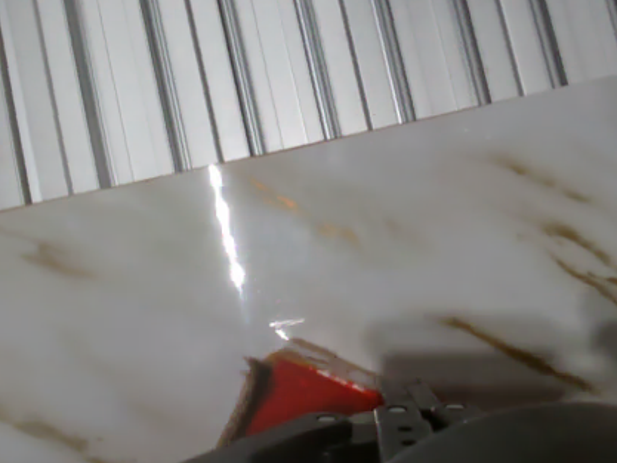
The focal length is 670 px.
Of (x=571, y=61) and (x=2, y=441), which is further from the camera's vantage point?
(x=571, y=61)

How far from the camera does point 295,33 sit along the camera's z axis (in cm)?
40.3

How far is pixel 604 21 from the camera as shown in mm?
405

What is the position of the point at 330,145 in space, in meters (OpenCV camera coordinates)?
(0.013, -0.050, 0.393)

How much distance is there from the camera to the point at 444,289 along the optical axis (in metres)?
0.384

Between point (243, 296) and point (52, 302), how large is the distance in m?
0.109

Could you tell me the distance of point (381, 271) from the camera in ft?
1.262

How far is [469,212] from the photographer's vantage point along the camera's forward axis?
0.389m

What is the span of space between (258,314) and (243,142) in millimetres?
101

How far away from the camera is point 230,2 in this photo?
1.327 ft

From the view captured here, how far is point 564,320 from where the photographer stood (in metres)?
0.383

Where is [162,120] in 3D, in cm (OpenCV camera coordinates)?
(-8.7, -6.6, 39.6)

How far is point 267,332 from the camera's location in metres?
0.379

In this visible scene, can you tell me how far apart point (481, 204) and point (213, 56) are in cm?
18.0

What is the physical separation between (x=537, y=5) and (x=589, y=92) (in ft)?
0.199

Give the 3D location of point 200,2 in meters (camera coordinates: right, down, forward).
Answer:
(-0.065, -0.138, 0.404)

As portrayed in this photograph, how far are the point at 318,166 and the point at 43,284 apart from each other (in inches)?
6.80

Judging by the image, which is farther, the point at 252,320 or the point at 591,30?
the point at 591,30

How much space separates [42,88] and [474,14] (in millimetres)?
261

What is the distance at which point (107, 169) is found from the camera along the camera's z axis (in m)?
0.392
